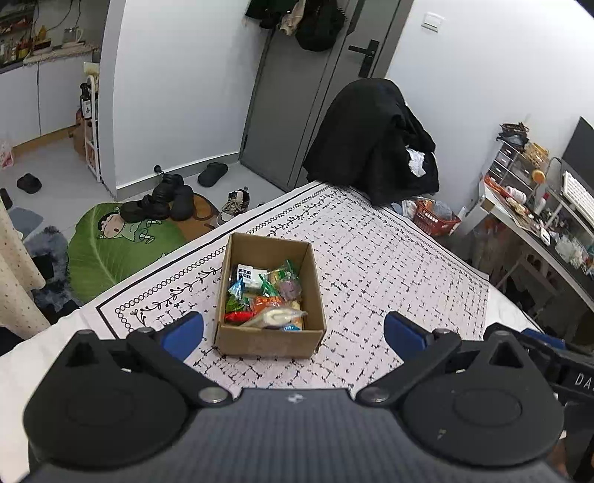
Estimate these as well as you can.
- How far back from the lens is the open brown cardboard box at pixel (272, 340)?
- That's 37.2 centimeters.
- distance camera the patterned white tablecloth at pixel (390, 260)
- It's roughly 68.1 centimeters from the lens.
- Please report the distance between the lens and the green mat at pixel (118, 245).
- Roughly 101.9 centimeters from the viewpoint.
